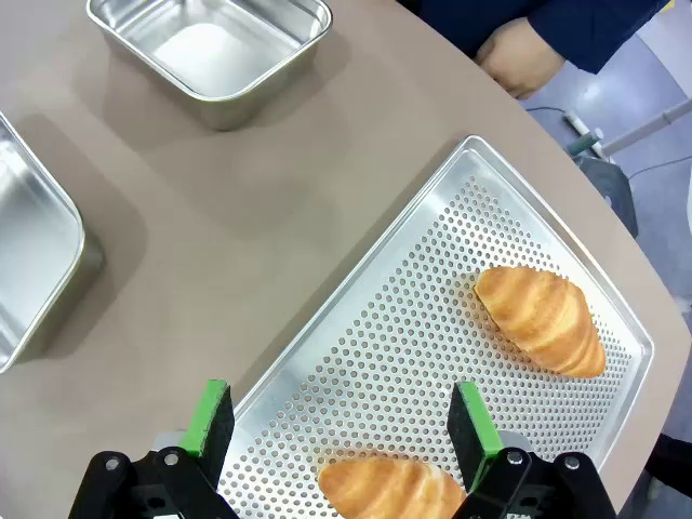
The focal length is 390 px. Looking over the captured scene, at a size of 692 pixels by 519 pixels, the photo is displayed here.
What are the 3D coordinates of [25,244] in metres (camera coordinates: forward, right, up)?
(0.225, -0.243, 0.017)

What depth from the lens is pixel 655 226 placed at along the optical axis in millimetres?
1531

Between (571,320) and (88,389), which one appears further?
(571,320)

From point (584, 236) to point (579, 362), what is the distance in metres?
0.132

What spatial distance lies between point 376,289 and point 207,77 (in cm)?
21.4

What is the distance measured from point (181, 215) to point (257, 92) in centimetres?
10.0

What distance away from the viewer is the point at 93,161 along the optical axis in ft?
0.809

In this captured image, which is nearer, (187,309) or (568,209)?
(187,309)

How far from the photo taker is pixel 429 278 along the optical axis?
28.5 centimetres

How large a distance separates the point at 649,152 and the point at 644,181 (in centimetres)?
21.6

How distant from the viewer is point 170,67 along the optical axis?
0.269 m

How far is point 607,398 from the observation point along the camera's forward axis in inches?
12.16

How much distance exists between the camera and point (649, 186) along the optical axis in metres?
1.559

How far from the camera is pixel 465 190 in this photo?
30.3 cm

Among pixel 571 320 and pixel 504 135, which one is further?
pixel 504 135

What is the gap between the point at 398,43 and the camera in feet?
1.037

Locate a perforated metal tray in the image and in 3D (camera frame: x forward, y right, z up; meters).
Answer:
[410,324], at (0.277, 0.045, -0.042)

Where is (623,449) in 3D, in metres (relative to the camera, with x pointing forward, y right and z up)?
(0.308, 0.292, -0.193)
